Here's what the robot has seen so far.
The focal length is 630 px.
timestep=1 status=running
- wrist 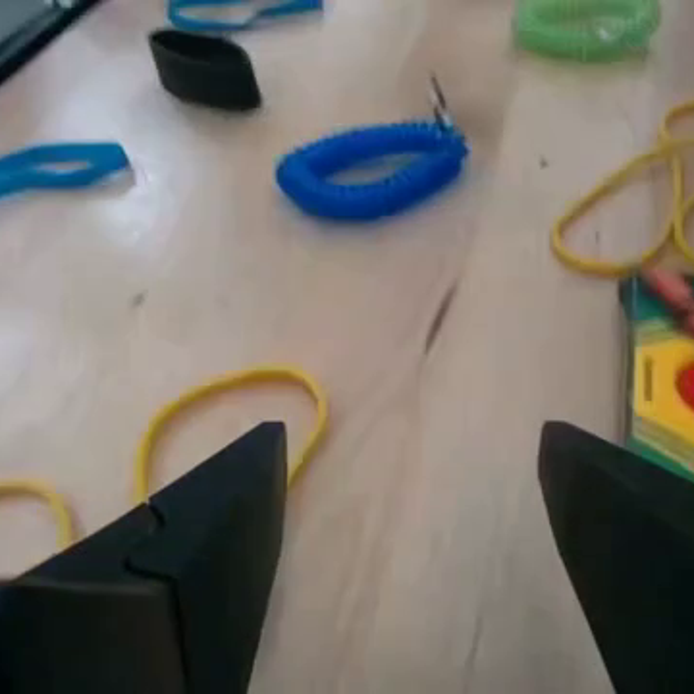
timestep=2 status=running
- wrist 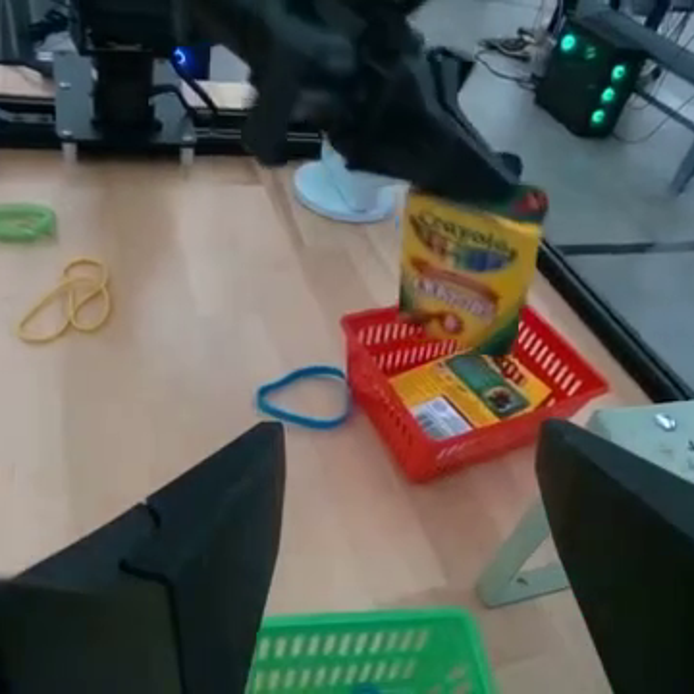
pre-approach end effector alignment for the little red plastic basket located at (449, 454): right 4.2 centimeters, down 14.0 centimeters
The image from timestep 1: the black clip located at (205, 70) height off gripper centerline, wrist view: up 7.0 centimeters
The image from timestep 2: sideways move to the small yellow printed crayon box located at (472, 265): right 4.5 centimeters
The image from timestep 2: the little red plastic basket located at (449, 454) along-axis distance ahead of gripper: 23.6 centimeters
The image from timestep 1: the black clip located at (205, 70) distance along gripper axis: 16.9 centimeters
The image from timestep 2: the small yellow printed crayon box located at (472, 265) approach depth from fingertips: 21.5 centimeters
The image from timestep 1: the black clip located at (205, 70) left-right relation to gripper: left
